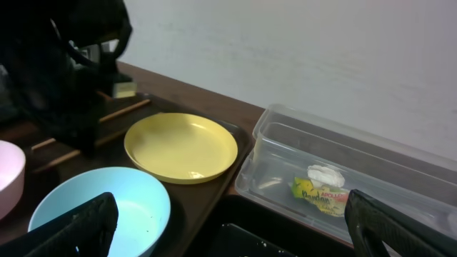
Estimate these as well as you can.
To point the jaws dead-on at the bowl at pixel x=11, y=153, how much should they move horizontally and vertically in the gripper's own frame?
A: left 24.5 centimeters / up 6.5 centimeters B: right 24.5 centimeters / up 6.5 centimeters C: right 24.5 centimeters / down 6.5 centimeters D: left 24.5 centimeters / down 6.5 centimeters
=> D
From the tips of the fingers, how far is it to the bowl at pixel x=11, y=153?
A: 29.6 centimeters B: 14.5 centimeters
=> A
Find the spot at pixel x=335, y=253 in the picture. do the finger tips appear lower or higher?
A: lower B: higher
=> B
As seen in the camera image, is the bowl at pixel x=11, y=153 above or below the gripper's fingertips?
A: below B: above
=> B
